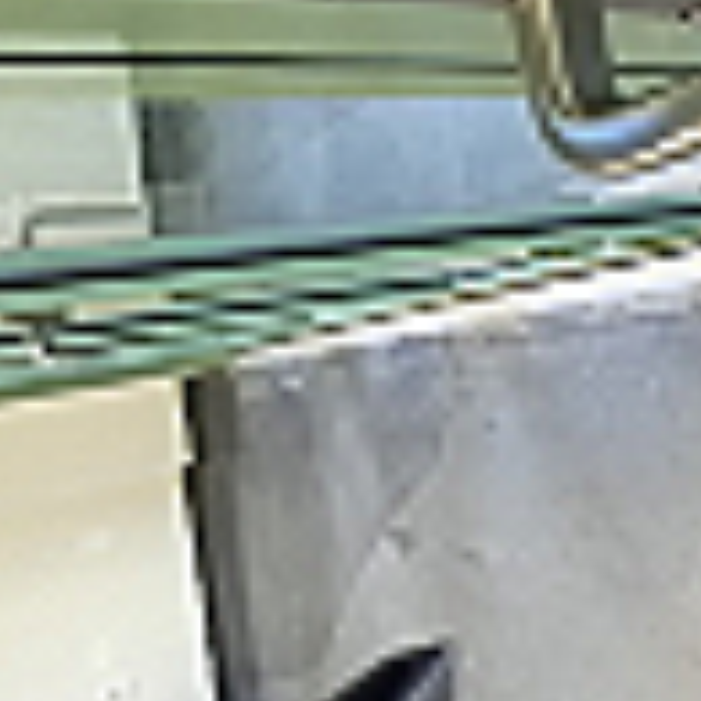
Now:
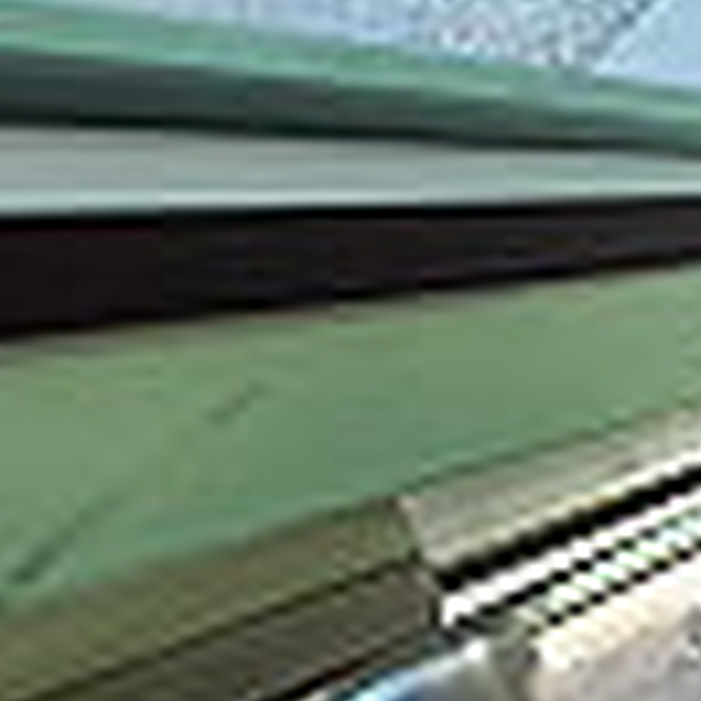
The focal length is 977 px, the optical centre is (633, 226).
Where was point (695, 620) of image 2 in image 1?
out of view
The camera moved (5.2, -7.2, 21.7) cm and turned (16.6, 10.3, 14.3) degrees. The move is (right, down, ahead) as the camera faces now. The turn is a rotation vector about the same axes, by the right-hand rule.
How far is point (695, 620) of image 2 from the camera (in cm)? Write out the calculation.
Same point in image 1: out of view, so can't triangulate
Depth ≈ 124.6 cm
